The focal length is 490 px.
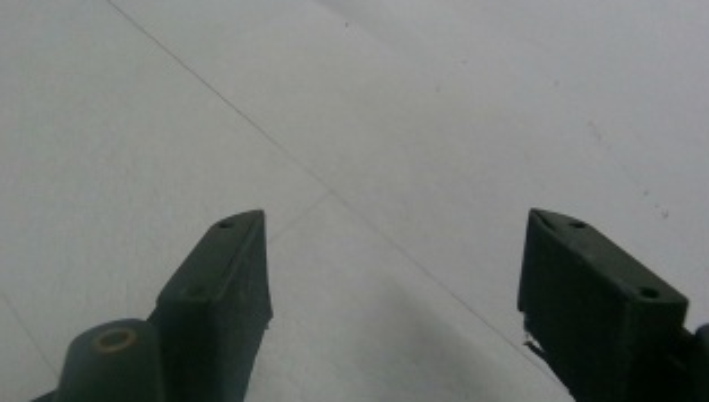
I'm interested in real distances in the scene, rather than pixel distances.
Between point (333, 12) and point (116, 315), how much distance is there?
0.147 meters

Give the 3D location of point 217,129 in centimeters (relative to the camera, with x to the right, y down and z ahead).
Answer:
(-4.9, -2.5, 17.5)

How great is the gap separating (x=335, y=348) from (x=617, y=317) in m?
0.080

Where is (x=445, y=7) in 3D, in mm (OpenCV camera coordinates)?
(39, -83, 215)

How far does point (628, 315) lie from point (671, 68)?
0.172 metres

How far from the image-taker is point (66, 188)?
16.0cm

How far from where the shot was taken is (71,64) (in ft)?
0.627

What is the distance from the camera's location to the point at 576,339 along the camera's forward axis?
3.18 inches

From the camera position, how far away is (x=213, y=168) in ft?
0.545

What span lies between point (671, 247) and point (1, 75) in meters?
0.245

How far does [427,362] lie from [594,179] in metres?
0.087

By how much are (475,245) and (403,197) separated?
0.091 ft

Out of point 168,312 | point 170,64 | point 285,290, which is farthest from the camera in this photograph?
point 170,64

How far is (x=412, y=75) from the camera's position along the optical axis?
0.630ft

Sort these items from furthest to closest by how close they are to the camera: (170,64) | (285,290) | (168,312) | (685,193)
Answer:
(170,64)
(685,193)
(285,290)
(168,312)

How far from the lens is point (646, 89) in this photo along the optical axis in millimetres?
191

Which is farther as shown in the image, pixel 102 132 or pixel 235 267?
pixel 102 132

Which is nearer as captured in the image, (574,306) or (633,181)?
(574,306)

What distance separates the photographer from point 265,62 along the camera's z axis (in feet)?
0.638

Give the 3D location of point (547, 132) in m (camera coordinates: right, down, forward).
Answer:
(0.070, -0.025, 0.178)

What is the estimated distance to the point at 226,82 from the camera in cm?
18.8

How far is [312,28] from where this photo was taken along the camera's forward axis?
20.5 cm

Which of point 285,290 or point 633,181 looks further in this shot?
point 633,181
